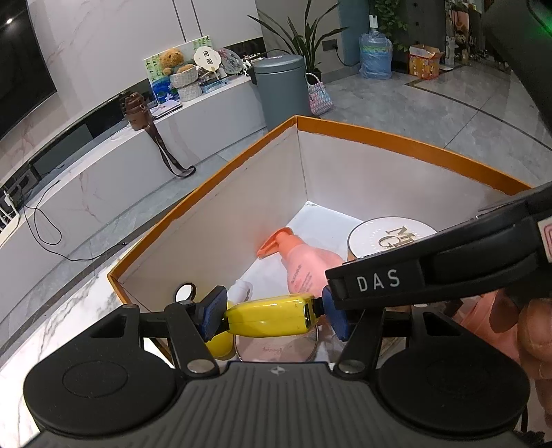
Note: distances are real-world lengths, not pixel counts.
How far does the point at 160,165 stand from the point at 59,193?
0.51m

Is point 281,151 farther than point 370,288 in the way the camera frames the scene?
Yes

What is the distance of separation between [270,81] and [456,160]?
1.07m

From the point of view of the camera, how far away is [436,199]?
0.615 feet

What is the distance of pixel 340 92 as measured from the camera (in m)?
1.55

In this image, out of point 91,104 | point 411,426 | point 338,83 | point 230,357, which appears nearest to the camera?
point 411,426

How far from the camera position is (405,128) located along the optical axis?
1.13 metres

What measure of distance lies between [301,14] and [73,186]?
1.65 metres

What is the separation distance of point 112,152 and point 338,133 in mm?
1057

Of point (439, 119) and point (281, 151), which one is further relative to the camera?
point (439, 119)

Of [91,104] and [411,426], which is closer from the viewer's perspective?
[411,426]

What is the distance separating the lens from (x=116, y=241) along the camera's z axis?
0.95m

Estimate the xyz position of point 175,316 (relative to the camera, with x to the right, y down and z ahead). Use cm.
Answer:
(-3.8, 3.2, 8.8)

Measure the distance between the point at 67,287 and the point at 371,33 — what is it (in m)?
2.53

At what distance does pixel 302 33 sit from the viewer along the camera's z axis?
1.33 m

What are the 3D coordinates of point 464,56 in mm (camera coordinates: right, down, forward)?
(2493, -2333, 2124)

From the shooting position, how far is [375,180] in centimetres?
21.9

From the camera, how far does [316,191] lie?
282 millimetres

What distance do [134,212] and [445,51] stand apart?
3318 millimetres

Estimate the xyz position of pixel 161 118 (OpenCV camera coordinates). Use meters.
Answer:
(-0.517, -0.503, 0.986)

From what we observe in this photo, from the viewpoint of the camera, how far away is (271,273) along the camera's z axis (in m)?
0.24

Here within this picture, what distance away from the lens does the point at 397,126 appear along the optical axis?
1150mm

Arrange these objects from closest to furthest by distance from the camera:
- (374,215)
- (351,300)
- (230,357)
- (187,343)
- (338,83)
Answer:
(187,343)
(351,300)
(230,357)
(374,215)
(338,83)
